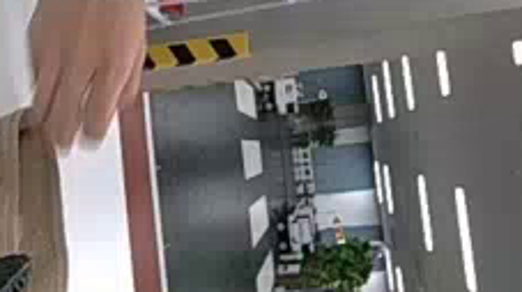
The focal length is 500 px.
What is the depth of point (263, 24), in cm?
221.9
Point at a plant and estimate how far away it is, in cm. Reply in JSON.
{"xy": [336, 265], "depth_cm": 909.0}
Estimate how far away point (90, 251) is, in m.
0.544
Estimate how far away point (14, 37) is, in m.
0.452
